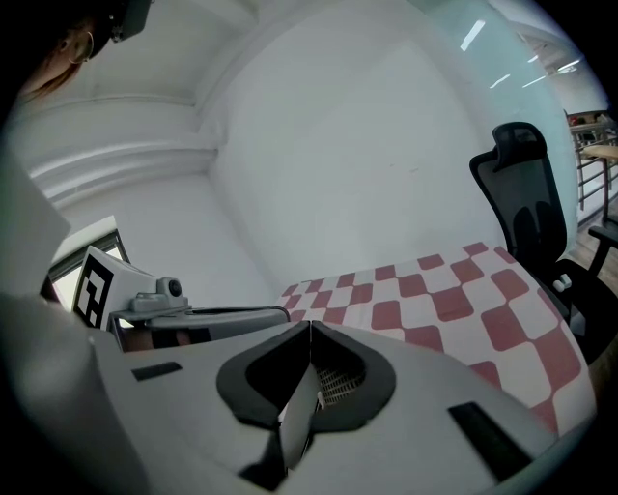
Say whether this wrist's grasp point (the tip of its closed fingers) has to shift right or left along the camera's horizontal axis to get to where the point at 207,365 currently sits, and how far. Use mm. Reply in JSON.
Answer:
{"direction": "left", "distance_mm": 34}

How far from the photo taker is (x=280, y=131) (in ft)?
2.931

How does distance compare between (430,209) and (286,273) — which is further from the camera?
(286,273)

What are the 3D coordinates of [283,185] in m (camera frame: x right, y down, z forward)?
(-0.215, -0.478, 1.068)

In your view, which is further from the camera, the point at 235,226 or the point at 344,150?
the point at 235,226

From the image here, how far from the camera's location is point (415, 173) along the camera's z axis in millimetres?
715

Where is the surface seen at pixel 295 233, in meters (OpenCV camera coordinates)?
(-0.127, -0.112, 1.206)

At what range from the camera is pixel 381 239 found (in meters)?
0.956

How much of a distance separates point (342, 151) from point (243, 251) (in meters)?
1.319

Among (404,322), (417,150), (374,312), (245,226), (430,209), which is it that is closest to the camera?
(404,322)

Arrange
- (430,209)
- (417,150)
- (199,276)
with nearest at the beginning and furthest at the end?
1. (417,150)
2. (430,209)
3. (199,276)

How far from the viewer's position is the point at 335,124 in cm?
75.9

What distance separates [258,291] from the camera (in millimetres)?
1456

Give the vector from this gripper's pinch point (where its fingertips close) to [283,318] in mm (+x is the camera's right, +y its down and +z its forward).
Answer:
(-15, 3, 1)

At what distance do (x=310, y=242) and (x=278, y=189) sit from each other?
0.499 m

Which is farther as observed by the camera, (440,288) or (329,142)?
(329,142)

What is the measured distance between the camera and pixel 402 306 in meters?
0.283

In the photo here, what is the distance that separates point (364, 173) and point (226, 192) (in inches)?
51.40

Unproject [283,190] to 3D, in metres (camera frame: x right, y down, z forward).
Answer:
(-0.217, -0.438, 1.088)

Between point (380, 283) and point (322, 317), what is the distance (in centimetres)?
19.6

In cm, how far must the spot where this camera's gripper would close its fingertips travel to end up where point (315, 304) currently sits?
38.7

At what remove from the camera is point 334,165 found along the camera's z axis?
87.9 centimetres

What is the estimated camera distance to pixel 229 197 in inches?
52.58

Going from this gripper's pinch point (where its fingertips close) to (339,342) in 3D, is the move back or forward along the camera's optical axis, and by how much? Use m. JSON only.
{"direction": "back", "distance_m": 0.038}

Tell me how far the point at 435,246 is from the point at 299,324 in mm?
1114

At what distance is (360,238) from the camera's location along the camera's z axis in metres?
1.013

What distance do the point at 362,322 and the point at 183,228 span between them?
1.482m
